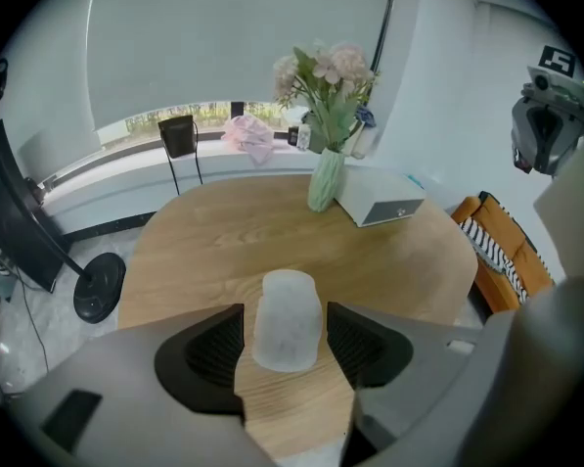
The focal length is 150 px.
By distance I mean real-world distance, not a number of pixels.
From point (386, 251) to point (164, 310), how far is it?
383 millimetres

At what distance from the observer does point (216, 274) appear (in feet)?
0.629

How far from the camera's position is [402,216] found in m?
0.347

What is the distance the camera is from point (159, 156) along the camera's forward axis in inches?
22.86

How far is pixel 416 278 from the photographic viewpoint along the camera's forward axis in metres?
0.234

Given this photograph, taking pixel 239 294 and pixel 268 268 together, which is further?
pixel 268 268

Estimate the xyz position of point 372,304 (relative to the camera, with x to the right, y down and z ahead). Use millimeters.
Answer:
(119, 107, 194)

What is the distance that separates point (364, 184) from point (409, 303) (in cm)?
23.6

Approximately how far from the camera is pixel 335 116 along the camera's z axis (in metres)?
0.184

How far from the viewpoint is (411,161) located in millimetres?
1115

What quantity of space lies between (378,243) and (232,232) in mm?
284

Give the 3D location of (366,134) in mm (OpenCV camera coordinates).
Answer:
(488, -642, 797)

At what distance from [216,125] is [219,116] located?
67 millimetres

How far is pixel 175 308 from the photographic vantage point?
14.8cm

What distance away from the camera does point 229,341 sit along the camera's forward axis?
0.229 ft

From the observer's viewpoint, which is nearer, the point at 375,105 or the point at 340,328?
the point at 340,328

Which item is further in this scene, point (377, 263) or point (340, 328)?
point (377, 263)
